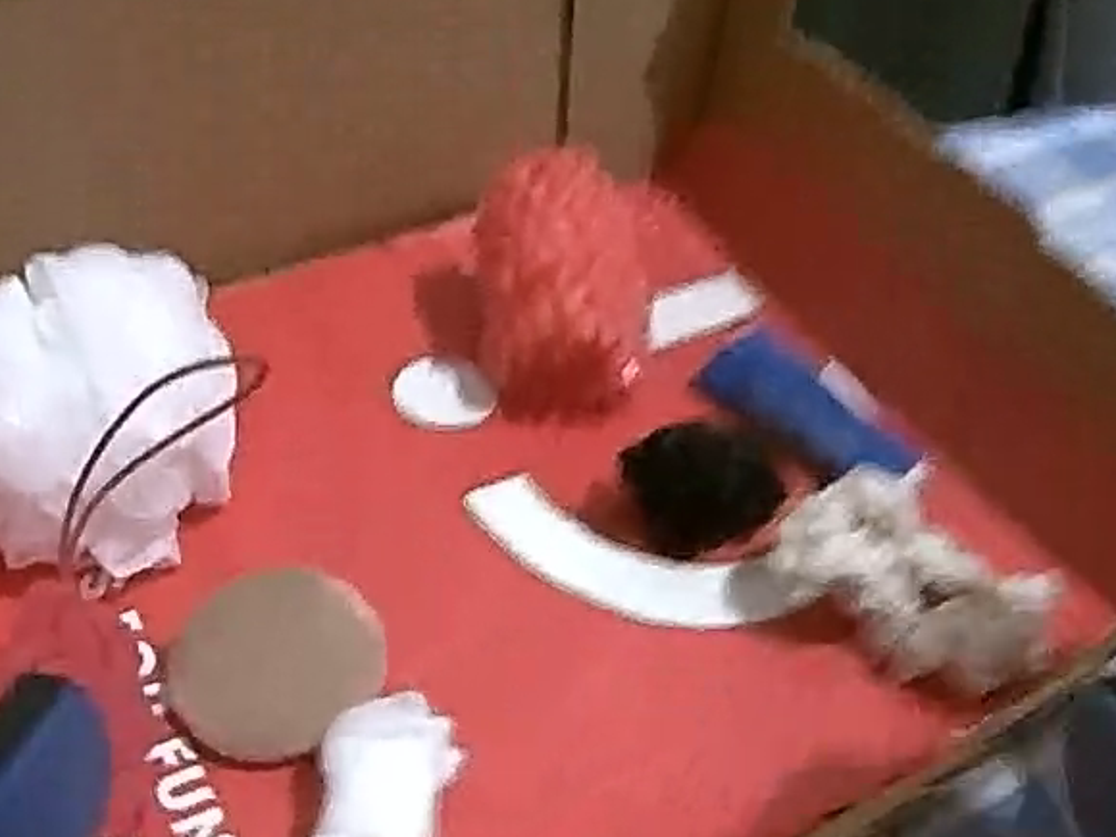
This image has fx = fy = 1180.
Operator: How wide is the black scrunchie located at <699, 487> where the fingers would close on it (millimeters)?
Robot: about 48 mm
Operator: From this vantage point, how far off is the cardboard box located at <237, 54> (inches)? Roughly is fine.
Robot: about 13 in
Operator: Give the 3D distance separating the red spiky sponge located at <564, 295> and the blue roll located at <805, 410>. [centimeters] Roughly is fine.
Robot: about 8 cm
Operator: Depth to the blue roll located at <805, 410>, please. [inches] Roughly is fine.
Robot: about 14 in
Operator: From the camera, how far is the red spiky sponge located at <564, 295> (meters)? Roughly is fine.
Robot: about 0.34 m
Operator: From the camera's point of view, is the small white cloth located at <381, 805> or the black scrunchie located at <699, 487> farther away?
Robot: the black scrunchie
